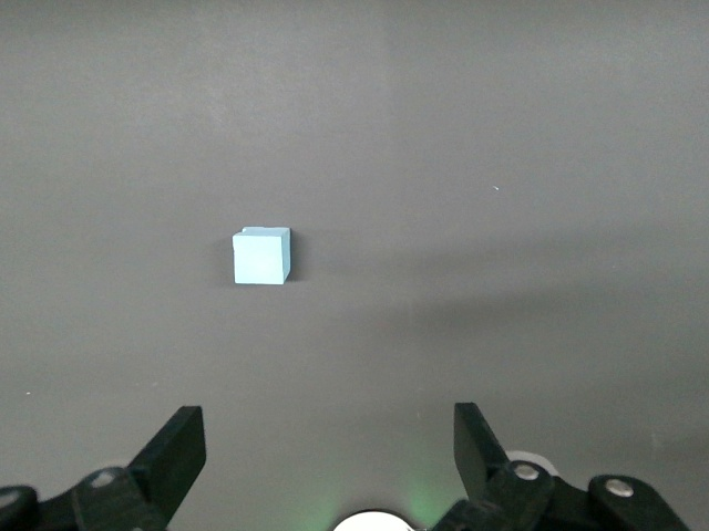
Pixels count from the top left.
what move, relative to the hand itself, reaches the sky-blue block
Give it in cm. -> 10.2cm left; 5.8cm up; 34.4cm forward
